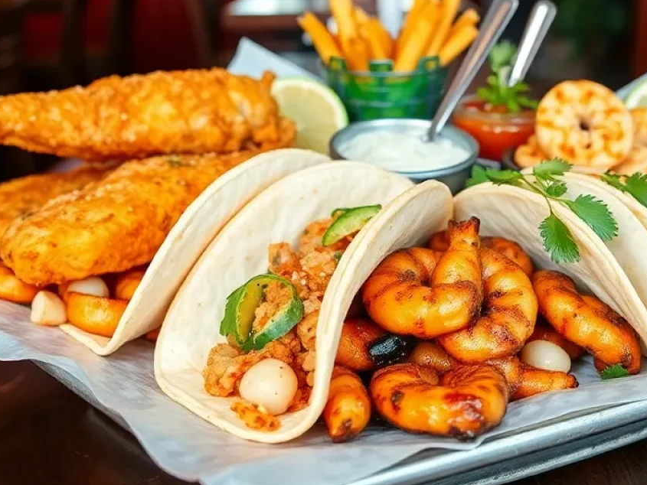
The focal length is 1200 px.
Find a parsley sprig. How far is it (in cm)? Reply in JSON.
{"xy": [554, 195], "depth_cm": 54.6}
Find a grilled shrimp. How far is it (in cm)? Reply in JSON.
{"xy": [441, 399], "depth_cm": 46.7}
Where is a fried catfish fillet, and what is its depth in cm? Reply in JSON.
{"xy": [111, 219], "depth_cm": 59.3}
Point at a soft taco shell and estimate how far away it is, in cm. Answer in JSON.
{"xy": [251, 261], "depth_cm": 57.5}
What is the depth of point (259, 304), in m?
0.54
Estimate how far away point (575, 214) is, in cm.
53.3
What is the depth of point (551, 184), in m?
0.56
